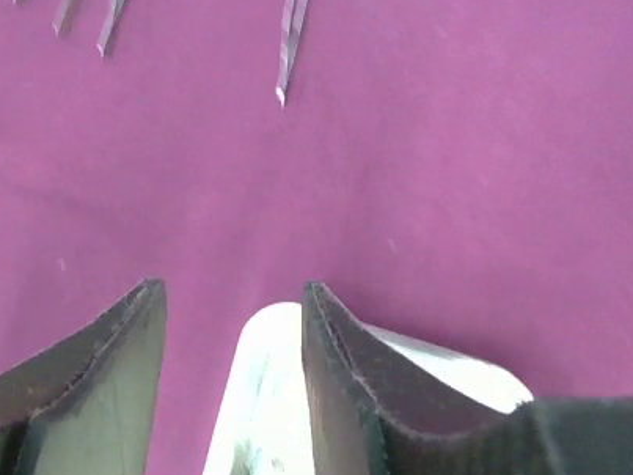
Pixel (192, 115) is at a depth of 41 centimeters.
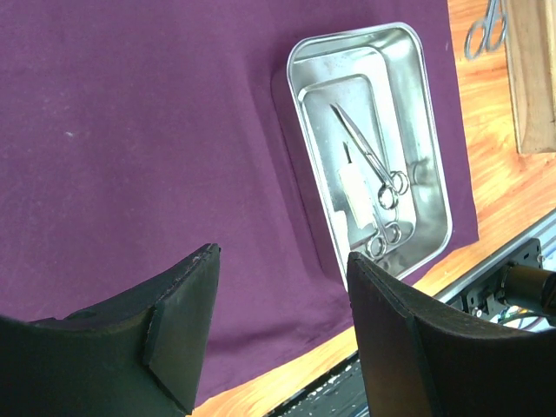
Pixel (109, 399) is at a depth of 6 centimeters.
